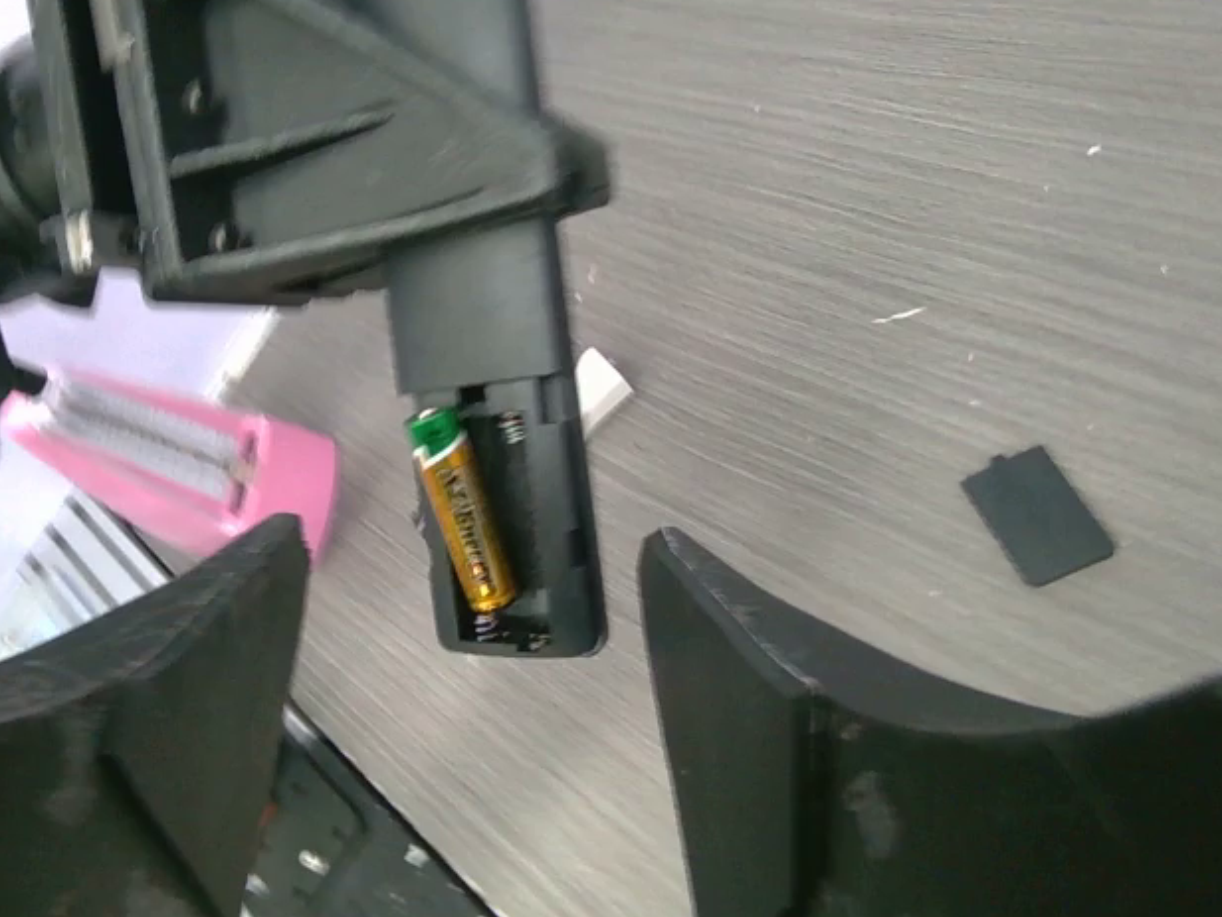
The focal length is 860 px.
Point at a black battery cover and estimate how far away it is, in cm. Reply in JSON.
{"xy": [1036, 513], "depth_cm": 38.1}
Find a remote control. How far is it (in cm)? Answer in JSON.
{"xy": [498, 307], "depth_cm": 16.4}
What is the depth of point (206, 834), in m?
0.101
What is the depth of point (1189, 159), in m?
0.406
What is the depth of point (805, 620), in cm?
10.1
